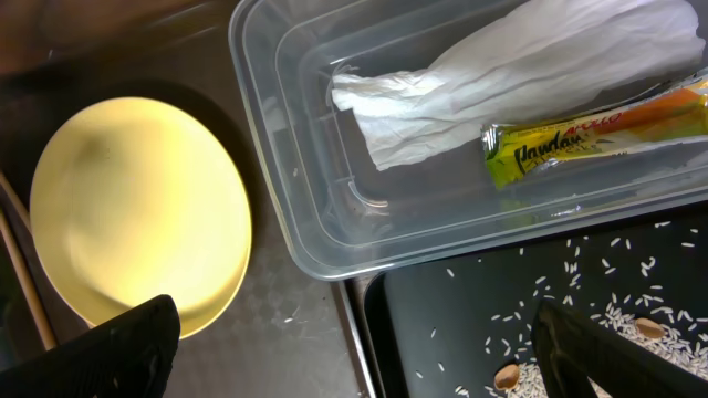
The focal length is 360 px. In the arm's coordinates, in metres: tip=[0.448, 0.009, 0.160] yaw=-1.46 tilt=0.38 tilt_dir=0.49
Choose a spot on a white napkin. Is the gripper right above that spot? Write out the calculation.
White napkin: at (566, 49)
Where the gripper would land: (373, 266)
Error right in the image: about 0.107 m
Error up in the image: about 0.116 m
Image right, in the arm's axes = (cos(yaw), sin(yaw)) = (cos(-1.46), sin(-1.46)) = (0.111, -0.994)
Image up, in the arm's axes = (-sin(yaw), cos(yaw)) = (0.994, 0.111)
Move = error right * image right + error up * image up = 0.107 * (0.111, -0.994) + 0.116 * (0.994, 0.111) = (0.127, -0.093) m
Target = tip + move = (0.448, 0.009) + (0.127, -0.093) = (0.575, -0.084) m
Distance to move = sqrt(0.127^2 + (-0.093)^2) = 0.157 m
Lined up (within 0.02 m)? 0.157 >= 0.02, so no
